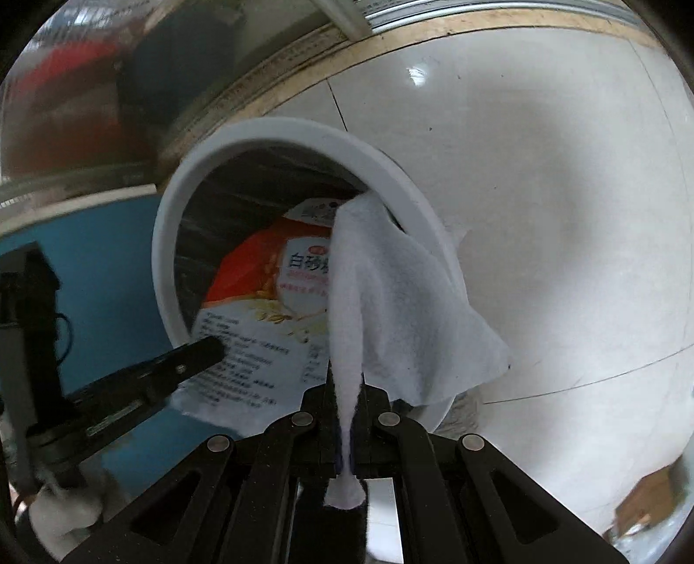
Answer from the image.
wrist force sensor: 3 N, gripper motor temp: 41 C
Give me the depth of pixel <392, 186>.
9.9 centimetres
Quick one: depth of the white tissue near <390, 305>?
10.1 centimetres
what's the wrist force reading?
3 N
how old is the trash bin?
Can't tell the bin's age from the photo.
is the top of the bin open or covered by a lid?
open, no lid on
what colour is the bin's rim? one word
White
